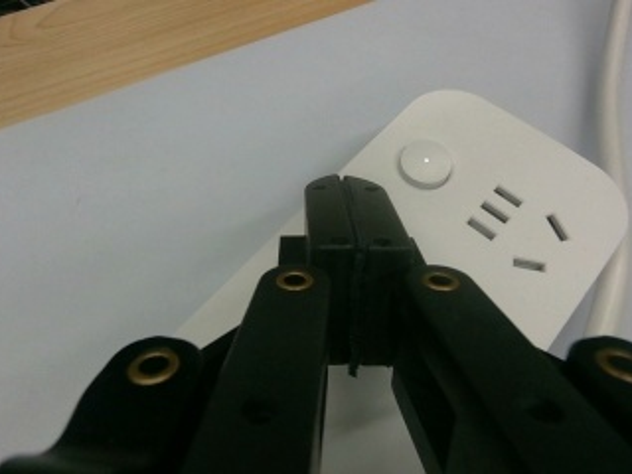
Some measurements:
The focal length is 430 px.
In three-dimensional space, how far apart are the round white button at 425,162 and the white power strip at 486,226? -> They're about 24 mm apart.
The spot at 216,241: how much farther than the white power strip at 486,226? -> Roughly 32 mm farther from the camera.
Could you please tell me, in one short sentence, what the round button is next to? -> The round button is next to the socket slots.
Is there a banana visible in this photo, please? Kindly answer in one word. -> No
Depth of the round white button at 425,162 from the viewer? -> Around 122 mm.
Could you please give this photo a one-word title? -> Gripper
